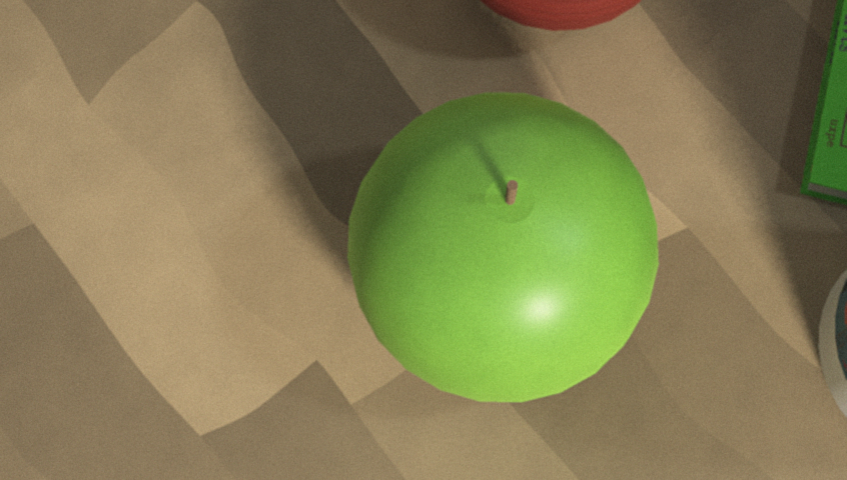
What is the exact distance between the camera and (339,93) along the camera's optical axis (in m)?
0.372

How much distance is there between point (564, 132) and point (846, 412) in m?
0.123

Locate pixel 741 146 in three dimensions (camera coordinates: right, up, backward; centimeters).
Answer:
(9.8, 2.9, -36.5)

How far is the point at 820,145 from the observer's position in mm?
354

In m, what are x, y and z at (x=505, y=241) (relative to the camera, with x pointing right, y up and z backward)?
(0.019, 0.000, -0.279)

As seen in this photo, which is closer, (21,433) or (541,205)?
(541,205)

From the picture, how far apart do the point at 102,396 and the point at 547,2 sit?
170mm

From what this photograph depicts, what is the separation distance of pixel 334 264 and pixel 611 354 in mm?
94

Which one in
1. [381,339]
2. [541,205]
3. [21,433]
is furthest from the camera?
[21,433]

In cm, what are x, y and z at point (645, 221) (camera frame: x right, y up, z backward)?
(5.5, 0.5, -29.7)

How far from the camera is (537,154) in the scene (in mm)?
286

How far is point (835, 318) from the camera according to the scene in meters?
0.333

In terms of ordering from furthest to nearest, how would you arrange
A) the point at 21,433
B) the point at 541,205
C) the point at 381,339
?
the point at 21,433, the point at 381,339, the point at 541,205

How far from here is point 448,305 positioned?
28.2 cm

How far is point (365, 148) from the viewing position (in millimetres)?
366

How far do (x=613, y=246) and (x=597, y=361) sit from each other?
32 millimetres

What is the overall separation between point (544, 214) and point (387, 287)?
4.3 cm

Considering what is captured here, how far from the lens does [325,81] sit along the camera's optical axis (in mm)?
373

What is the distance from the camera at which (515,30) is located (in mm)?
378

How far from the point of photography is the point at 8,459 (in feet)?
1.112

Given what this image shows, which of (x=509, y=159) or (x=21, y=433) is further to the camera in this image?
(x=21, y=433)
